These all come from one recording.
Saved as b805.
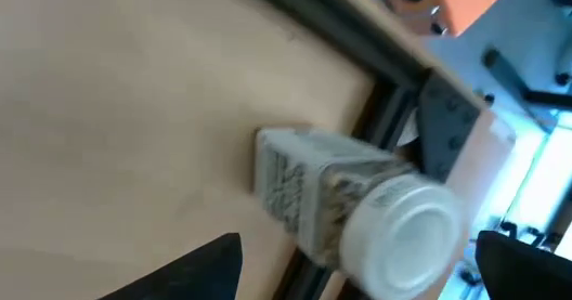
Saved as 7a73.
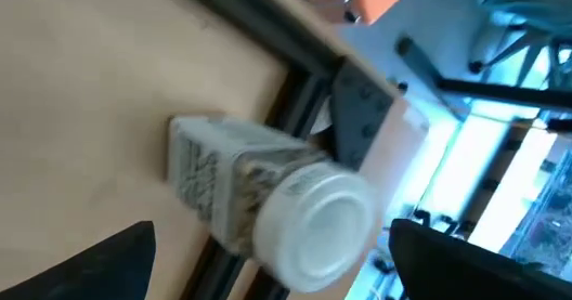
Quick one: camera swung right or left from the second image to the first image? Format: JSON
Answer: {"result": "left"}
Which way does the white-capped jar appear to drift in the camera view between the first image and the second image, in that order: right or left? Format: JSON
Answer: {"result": "left"}
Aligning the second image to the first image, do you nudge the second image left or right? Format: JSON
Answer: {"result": "right"}
